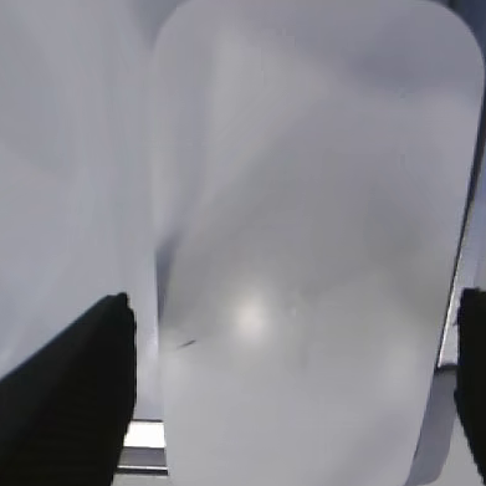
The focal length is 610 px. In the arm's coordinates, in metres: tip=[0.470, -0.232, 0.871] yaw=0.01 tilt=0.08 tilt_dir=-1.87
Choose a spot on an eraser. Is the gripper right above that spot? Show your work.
Eraser: at (315, 240)
Where the gripper would land: (292, 306)
Error right in the picture ≈ 0.004 m
Error up in the picture ≈ 0.016 m
Picture right, in the arm's axes = (cos(yaw), sin(yaw)) = (cos(0.01), sin(0.01)) = (1.000, 0.010)
Picture up, in the arm's axes = (-sin(yaw), cos(yaw)) = (-0.010, 1.000)
Move = error right × picture right + error up × picture up = 0.004 × (1.000, 0.010) + 0.016 × (-0.010, 1.000) = (0.004, 0.016) m
New position = tip + move = (0.470, -0.232) + (0.004, 0.016) = (0.474, -0.216) m
Length of the move = √(0.004² + 0.016²) = 0.016 m
Lined up (within 0.02 m)? 0.016 < 0.02, so yes
